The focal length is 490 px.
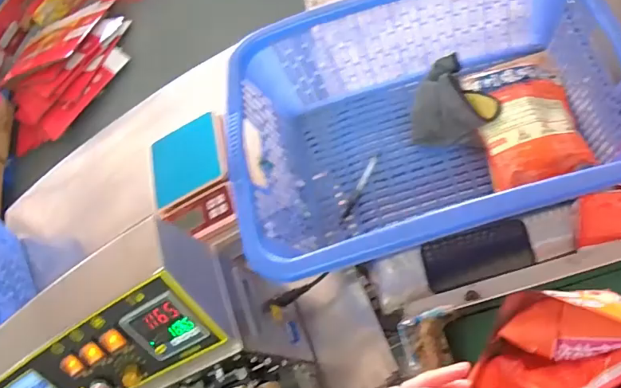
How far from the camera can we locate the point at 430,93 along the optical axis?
79.7 centimetres

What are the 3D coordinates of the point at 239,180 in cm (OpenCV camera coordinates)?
(-9.7, -2.0, 66.0)

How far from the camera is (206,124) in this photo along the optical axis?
2.932 feet

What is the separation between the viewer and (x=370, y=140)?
86.1cm

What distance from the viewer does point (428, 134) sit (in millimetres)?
773

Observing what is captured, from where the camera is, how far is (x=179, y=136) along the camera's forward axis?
2.933ft

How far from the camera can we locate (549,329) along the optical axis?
34.4 cm

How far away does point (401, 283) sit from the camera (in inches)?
28.75

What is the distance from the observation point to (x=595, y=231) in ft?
2.106

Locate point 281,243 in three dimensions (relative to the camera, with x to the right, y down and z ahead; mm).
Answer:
(-40, 66, 678)

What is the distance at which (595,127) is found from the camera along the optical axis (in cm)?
69.8
